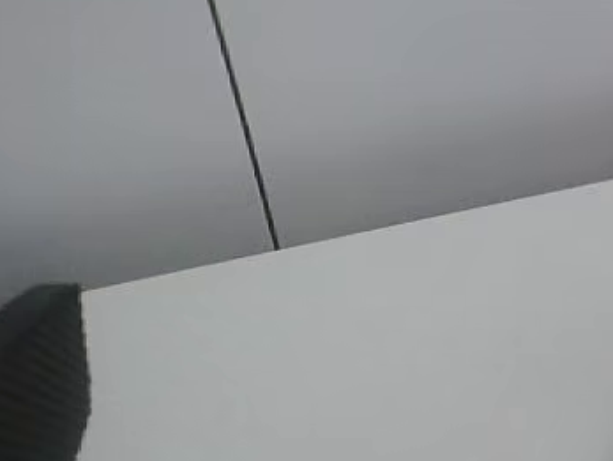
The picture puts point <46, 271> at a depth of 63cm.
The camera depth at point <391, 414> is 42cm.
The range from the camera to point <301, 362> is 45cm.
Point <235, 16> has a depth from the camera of 54cm.
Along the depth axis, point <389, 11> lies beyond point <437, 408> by 14cm.
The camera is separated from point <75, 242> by 62cm.
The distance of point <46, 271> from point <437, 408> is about 32cm.
